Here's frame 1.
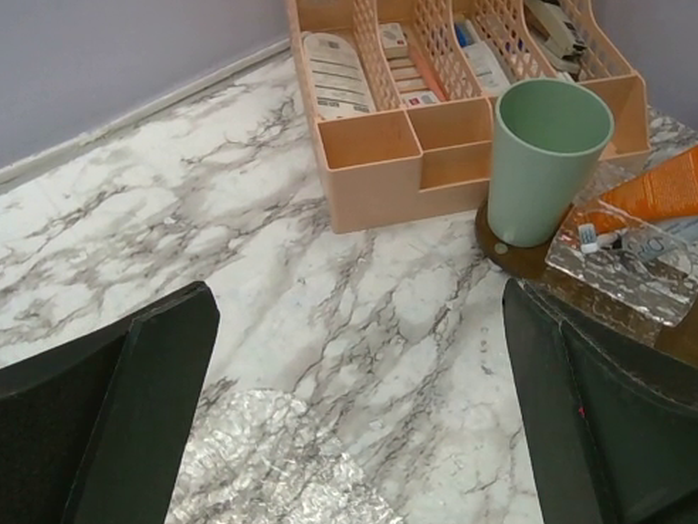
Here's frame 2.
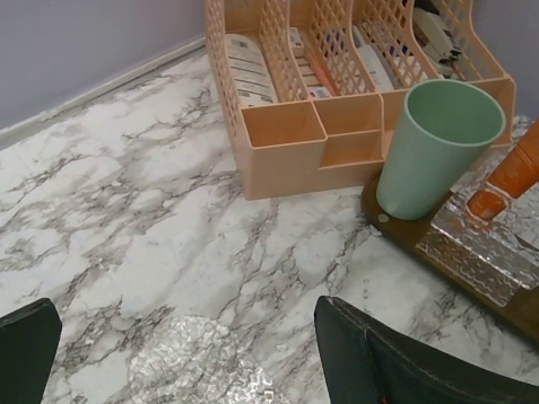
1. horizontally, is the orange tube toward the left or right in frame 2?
right
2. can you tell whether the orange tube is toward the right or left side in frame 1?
right
